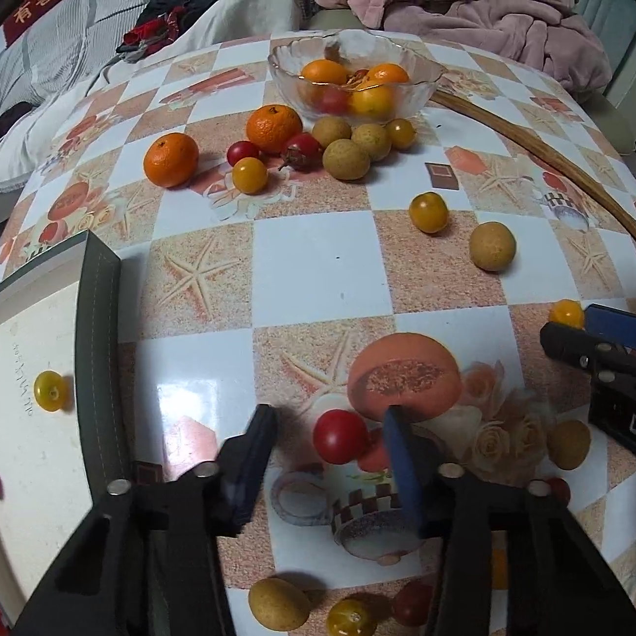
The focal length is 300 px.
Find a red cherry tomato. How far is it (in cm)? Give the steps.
Location: (340, 435)
Edge pixels: (313, 437), (369, 437)
Apparent size = 369 - 313 = 56 px
Real size: about 2.2 cm
Distance from the camera = focal length * real size / apparent size = 300 * 2.2 / 56 = 11.8 cm
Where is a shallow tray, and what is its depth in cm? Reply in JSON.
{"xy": [98, 343], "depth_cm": 11.5}
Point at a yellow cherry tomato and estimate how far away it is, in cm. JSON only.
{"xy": [566, 313], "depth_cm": 12.5}
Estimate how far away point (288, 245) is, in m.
0.151
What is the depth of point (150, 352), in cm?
13.4
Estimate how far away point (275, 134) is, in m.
0.153
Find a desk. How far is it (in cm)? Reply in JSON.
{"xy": [326, 274], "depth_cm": 14.6}
